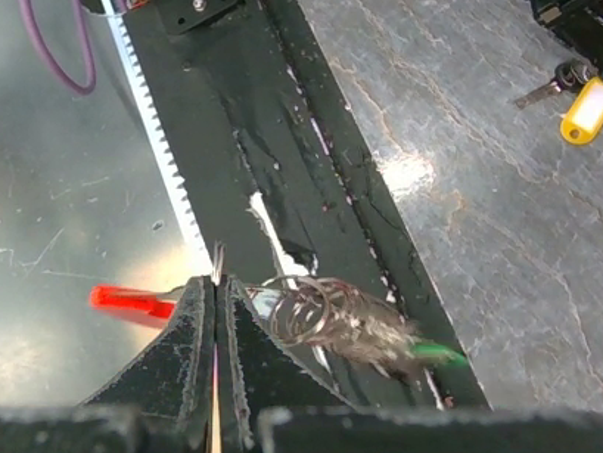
sensor-to-point at (410, 216) distance: 18 in
distant one of the point at (245, 337), the point at (196, 140): the point at (196, 140)
the point at (244, 154) z distance from camera: 19 in
farther target (the point at (176, 366), the point at (590, 288)): the point at (590, 288)
the point at (0, 45) z distance from camera: 22 in
distance between the point at (244, 154) and the point at (410, 216): 5 in
